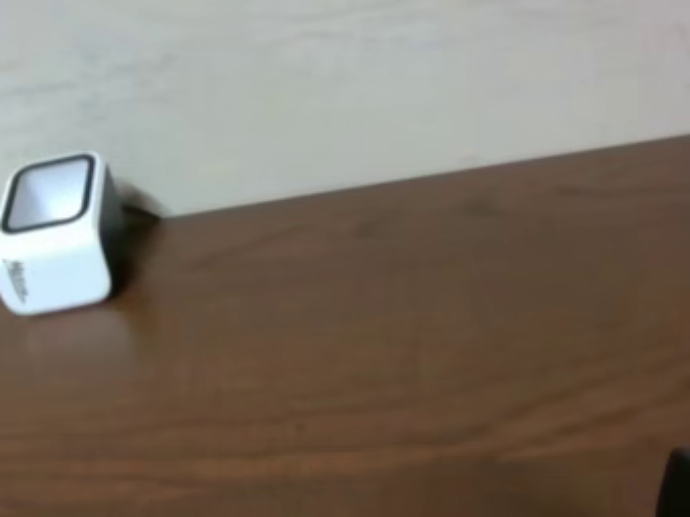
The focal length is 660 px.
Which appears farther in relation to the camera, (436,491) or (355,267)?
(355,267)

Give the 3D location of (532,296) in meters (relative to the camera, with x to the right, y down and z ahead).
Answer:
(0.117, 0.024, 0.423)

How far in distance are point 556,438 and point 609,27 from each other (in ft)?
1.23

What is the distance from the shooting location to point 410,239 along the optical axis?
0.51 meters

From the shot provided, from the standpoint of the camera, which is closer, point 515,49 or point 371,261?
point 371,261

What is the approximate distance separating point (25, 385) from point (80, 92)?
0.27 m

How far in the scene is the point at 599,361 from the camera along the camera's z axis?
1.188ft

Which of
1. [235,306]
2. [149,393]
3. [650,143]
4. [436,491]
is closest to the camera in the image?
[436,491]

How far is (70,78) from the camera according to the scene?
1.844 ft

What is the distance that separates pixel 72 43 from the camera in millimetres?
549

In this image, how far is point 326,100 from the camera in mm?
575

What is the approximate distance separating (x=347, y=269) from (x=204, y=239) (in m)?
0.15

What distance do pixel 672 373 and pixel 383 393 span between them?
0.487 ft

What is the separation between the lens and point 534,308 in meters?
0.41

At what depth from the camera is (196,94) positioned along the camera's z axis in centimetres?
57.0

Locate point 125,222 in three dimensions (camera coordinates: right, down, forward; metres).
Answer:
(-0.209, -0.034, 0.617)

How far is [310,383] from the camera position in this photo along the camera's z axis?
380mm

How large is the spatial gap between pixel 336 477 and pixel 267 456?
4.0cm

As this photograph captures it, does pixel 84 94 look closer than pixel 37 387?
No

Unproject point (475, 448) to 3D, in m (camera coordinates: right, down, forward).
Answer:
(0.063, 0.092, 0.320)

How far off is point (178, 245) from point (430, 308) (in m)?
0.25

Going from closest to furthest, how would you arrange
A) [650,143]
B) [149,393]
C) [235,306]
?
[149,393] → [235,306] → [650,143]

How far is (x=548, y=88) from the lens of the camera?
0.57m
